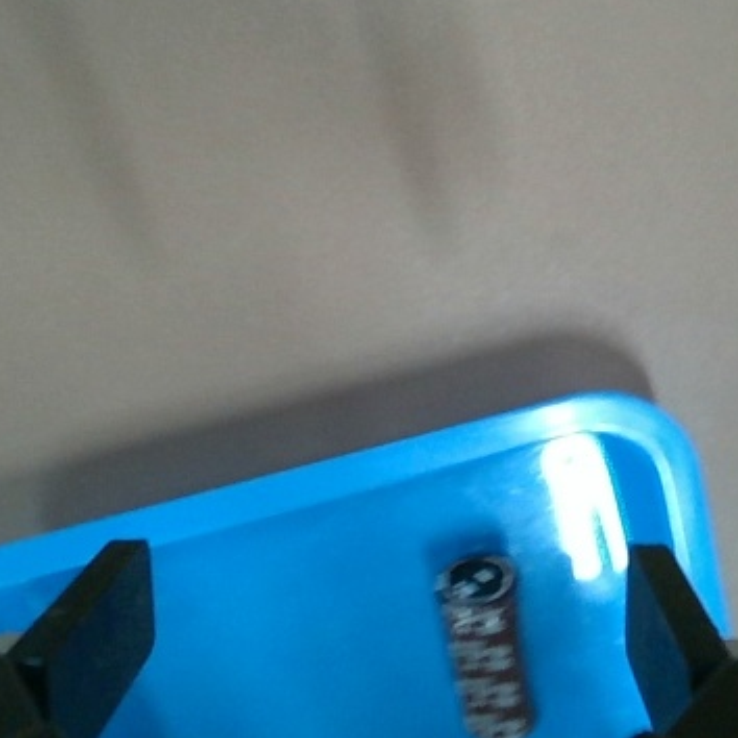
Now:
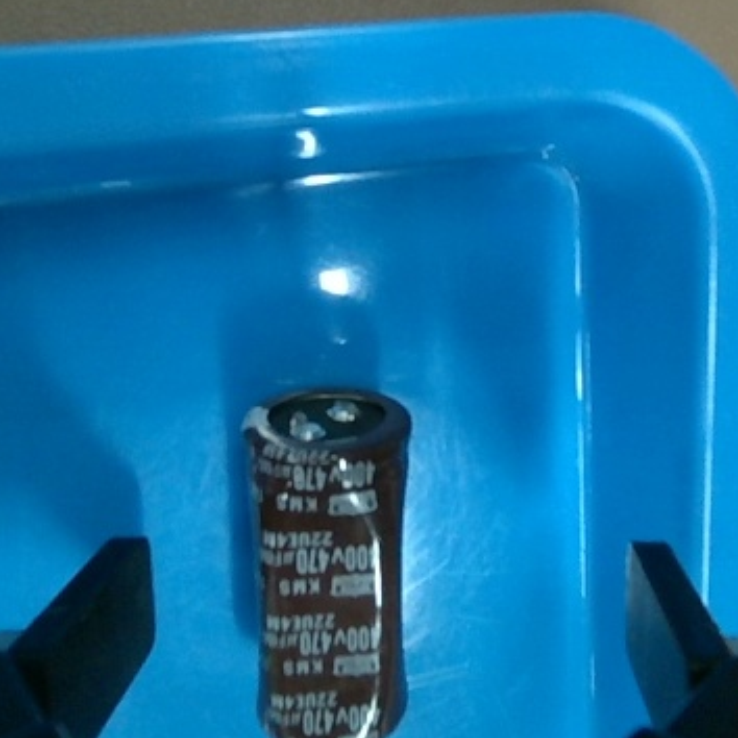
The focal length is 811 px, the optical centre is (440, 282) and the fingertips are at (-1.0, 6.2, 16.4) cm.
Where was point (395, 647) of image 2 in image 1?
[527, 691]
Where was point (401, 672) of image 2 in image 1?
[532, 703]
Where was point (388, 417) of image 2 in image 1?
[505, 580]
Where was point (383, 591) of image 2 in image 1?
[516, 664]
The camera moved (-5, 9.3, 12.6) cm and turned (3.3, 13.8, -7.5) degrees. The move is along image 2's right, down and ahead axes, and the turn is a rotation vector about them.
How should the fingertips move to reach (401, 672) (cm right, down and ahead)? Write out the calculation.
Same point in image 1: (532, 703)
Lens distortion: small
Without the rotation = (532, 703) rotated by (-3.3, -13.8, 7.5) degrees = (274, 765)
Disparity in x = 274 − 401 = -127 px
Pixels from centre = 274 − 440 = -166 px
Depth = (focal length × move right − pixels from centre × move ahead) / disparity = (811 × (-5) − (-166) × 12.6) / (-127) = (-4055 − (-2091.6)) / (-127) = -1963.4 / (-127) = 15.5 cm
Right of the camera = (x − centre x) × depth / focal length = (401 − 440) × 15.5 / 811 = -0.7 cm
Down from the camera = (y − centre y) × depth / focal length = (672 − 282) × 15.5 / 811 = 7.5 cm
Offset = (right, down, depth) − fingertips = (-0.7, 7.5, 15.5) − (-1.0, 6.2, 16.4) = (0.3, 1.3, -0.9) cm
Between the fingers? maybe
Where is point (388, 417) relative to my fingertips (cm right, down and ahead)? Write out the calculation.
Same point in image 1: (505, 580)
Lens distortion: small
Without the rotation = (505, 580) rotated by (-3.3, -13.8, 7.5) degrees = (264, 633)
Disparity in y = 633 − 417 = 216 px
Pixels from centre = 633 − 282 = 351 px
Depth = (focal length × move down − pixels from centre × move ahead) / disparity = (811 × 9.3 − 351 × 12.6) / 216 = (7542.3 − 4422.6) / 216 = 3119.7 / 216 = 14.4 cm
Right of the camera = (x − centre x) × depth / focal length = (388 − 440) × 14.4 / 811 = -0.9 cm
Down from the camera = (y − centre y) × depth / focal length = (417 − 282) × 14.4 / 811 = 2.4 cm
Offset = (right, down, depth) − fingertips = (-0.9, 2.4, 14.4) − (-1.0, 6.2, 16.4) = (0.1, -3.8, -2.0) cm
Between the fingers? no
